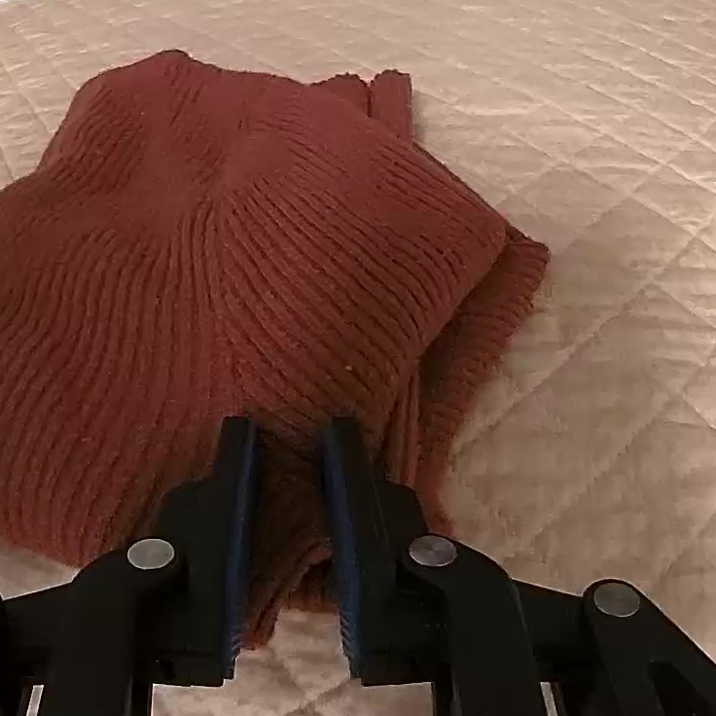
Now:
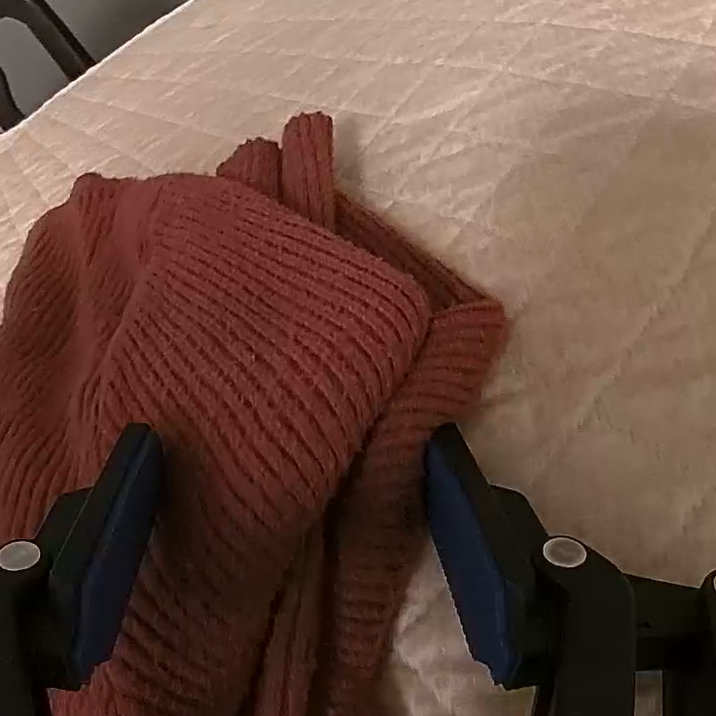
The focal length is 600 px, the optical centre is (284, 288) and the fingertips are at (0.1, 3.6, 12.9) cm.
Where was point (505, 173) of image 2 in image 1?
[547, 170]
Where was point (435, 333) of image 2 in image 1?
[509, 255]
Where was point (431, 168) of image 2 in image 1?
[485, 149]
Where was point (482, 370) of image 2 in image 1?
[535, 288]
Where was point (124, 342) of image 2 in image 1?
[244, 184]
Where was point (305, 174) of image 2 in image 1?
[399, 115]
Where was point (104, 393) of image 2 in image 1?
[225, 218]
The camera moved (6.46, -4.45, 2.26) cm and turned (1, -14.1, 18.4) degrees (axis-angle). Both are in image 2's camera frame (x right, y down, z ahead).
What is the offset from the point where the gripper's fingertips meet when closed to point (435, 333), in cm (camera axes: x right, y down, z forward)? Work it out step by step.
Match in image 1: (509, 255)
Lens distortion: small
Without the rotation = (509, 255) rotated by (-1, 14.1, -18.4) degrees = (671, 158)
Parallax in x = 671 − 435 = 236 px
Pixels from centre = 671 − 284 = 387 px
Depth = (focal length × move right − pixels from centre × move ahead) / parallax = (600 × 6.46 − 387 × 2.26) / 236 = (3876 − 874.62) / 236 = 3001.38 / 236 = 12.7 cm
Right of the camera = (x − centre x) × depth / focal length = (435 − 284) × 12.7 / 600 = 3.2 cm
Down from the camera = (y − centre y) × depth / focal length = (333 − 288) × 12.7 / 600 = 1.0 cm
Offset = (right, down, depth) − fingertips = (3.2, 1.0, 12.7) − (0.1, 3.6, 12.9) = (3.1, -2.6, -0.2) cm
Between the fingers? no
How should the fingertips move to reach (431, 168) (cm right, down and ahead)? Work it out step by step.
Match in image 1: (485, 149)
Lens distortion: noticeable, but triangulation still works here
Without the rotation = (485, 149) rotated by (-1, 14.1, -18.4) degrees = (602, 57)
Parallax in x = 602 − 431 = 171 px
Pixels from centre = 602 − 284 = 318 px
Depth = (focal length × move right − pixels from centre × move ahead) / parallax = (600 × 6.46 − 318 × 2.26) / 171 = (3876 − 718.68) / 171 = 3157.32 / 171 = 18.5 cm
Right of the camera ≈ 4.7 cm
Down from the camera ≈ -3.8 cm
Offset = (right, down, depth) − fingertips = (4.7, -3.8, 18.5) − (0.1, 3.6, 12.9) = (4.6, -7.4, 5.6) cm
Between the fingers? no
